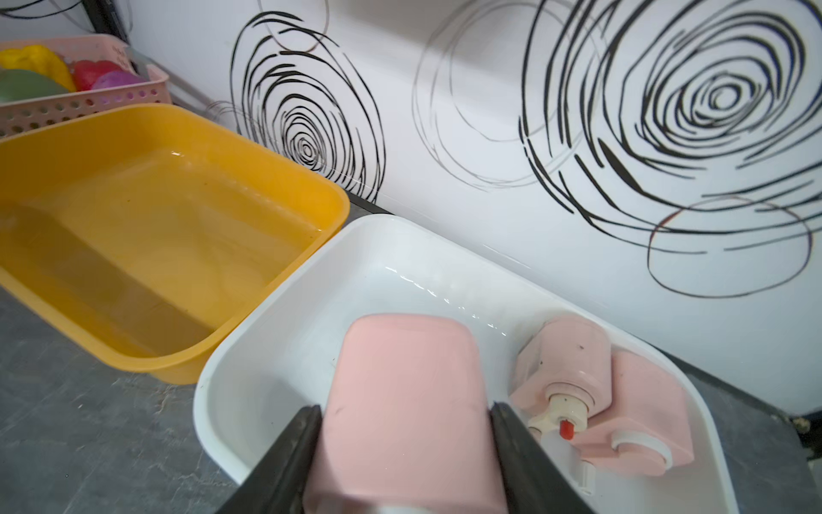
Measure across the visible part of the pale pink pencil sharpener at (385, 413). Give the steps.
Actual size ≈ 4.9 cm
Edge pixels: (325, 413), (488, 414)
Size in the image = √((488 − 325)² + (414 − 413)²) = 163 px
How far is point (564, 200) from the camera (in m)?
0.348
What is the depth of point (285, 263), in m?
0.344
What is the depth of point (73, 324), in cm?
19.8
